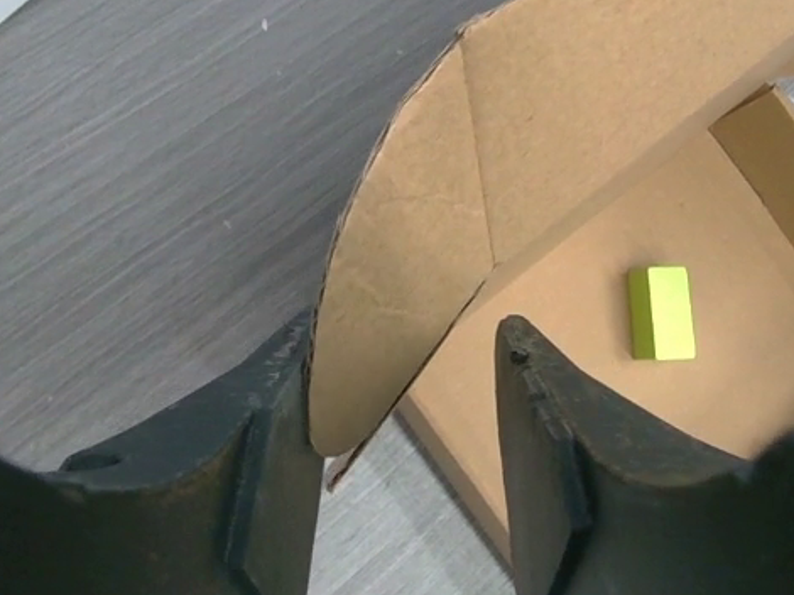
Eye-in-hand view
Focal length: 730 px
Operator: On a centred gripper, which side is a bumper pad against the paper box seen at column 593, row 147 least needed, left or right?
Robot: left
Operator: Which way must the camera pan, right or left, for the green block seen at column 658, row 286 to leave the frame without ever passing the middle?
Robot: left
